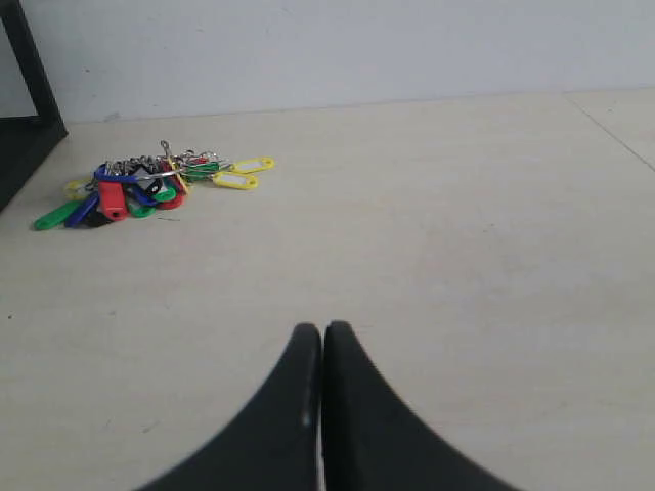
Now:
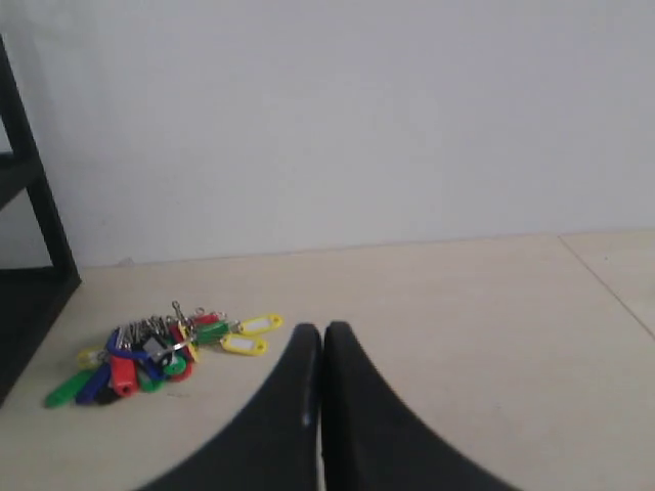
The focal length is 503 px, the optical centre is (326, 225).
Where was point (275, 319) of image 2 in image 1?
[268, 161]
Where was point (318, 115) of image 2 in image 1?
out of view
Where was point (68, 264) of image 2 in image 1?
[52, 109]
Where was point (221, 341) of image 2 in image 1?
[212, 176]
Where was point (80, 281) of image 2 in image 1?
[66, 133]
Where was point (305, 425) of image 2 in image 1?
on the gripper
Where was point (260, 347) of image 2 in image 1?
[252, 182]
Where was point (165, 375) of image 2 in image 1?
[155, 202]
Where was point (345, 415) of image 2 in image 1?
on the gripper
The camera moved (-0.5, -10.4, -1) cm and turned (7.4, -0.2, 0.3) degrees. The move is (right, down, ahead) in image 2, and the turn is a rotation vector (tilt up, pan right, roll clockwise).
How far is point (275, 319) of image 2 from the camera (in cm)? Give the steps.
Same point in image 1: (268, 161)
Lens distortion: small
Without the rotation = (268, 161) rotated by (-7.4, 0.2, -0.3) degrees = (270, 227)
Disparity in y = 227 - 319 = -92 px
Pixels from centre = 227 - 225 = 2 px
Depth = (focal length × move down - pixels from centre × move ahead) / disparity = (503 × (-10.4) - 2 × (-1)) / (-92) = (-5231.2 - (-2)) / (-92) = -5229.2 / (-92) = 56.8 cm
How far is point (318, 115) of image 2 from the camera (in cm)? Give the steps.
Same point in image 1: out of view, so can't triangulate
Depth by eye ≈ 60.0 cm
